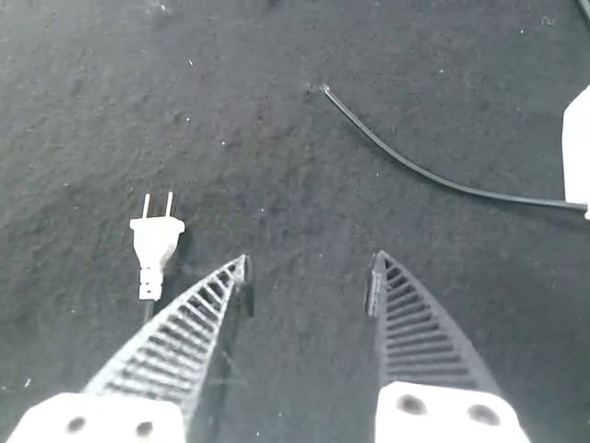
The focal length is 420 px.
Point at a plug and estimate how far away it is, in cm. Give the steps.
Pixel: (158, 242)
Edges: (134, 250), (177, 244)
Apparent span = sqrt((177 - 134)**2 + (250 - 244)**2) = 43 px
Physical span ~ 2.0 cm
Distance = focal length * physical span / apparent span = 420 * 2.0 / 43 = 19.5 cm
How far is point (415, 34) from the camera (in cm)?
22.4
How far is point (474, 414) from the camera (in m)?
0.076
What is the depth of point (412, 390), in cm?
7.9
